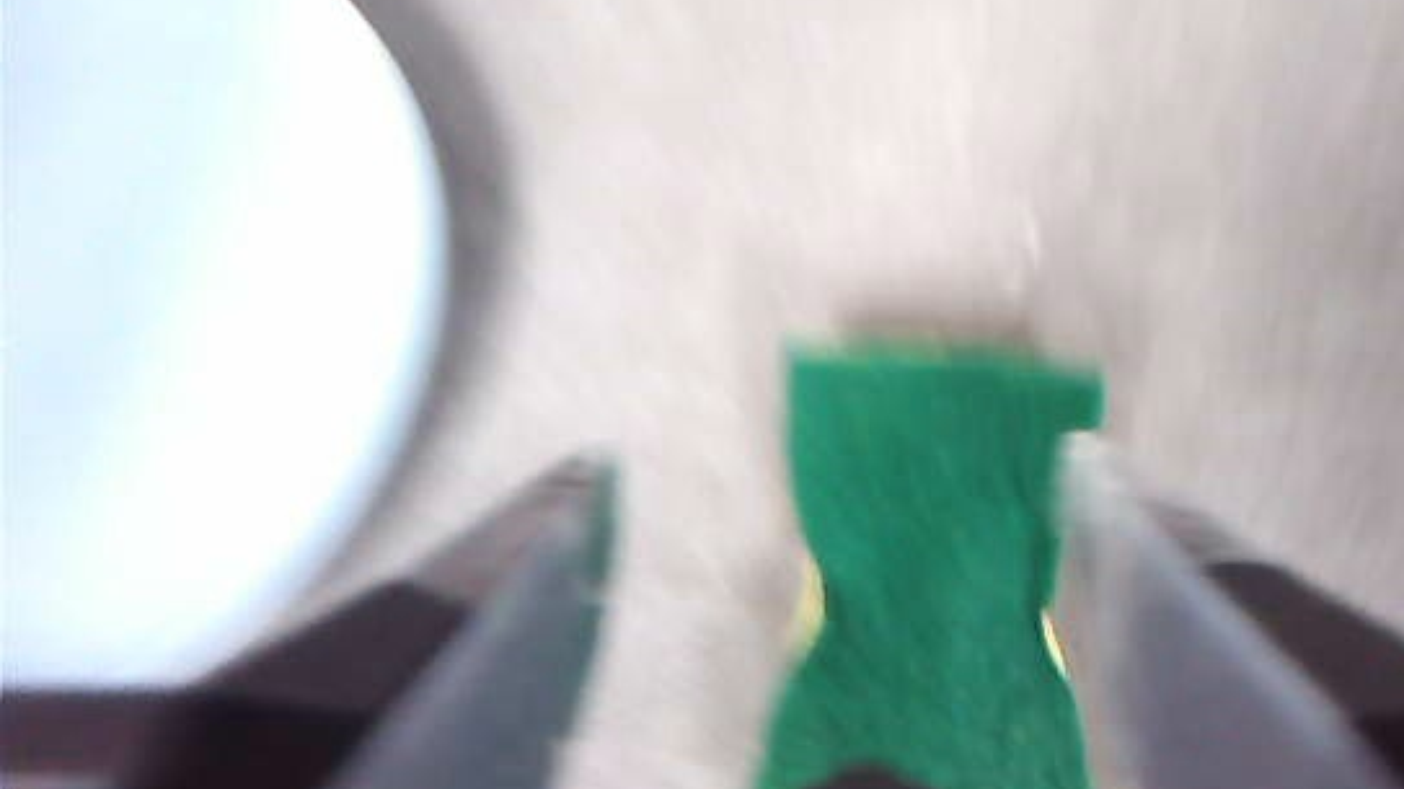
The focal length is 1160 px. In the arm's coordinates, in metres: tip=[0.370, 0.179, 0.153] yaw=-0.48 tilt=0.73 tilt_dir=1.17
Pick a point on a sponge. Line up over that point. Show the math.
Sponge: at (926, 681)
Going straight down, the gripper lands at: (878, 559)
Gap right in the picture ≈ 0.009 m
Gap up in the picture ≈ -0.022 m
Picture right, in the arm's axes = (cos(yaw), sin(yaw)) = (cos(-0.48), sin(-0.48)) = (0.887, -0.462)
Picture up, in the arm's axes = (-sin(yaw), cos(yaw)) = (0.462, 0.887)
Move = gap right * picture right + gap up * picture up = 0.009 * (0.887, -0.462) + (-0.022) * (0.462, 0.887) = (-0.002, -0.024) m
Target = tip + move = (0.370, 0.179) + (-0.002, -0.024) = (0.368, 0.155) m
Distance to move = sqrt((-0.002)^2 + (-0.024)^2) = 0.024 m
Lined up already (within 0.02 m)? 0.024 >= 0.02, so no
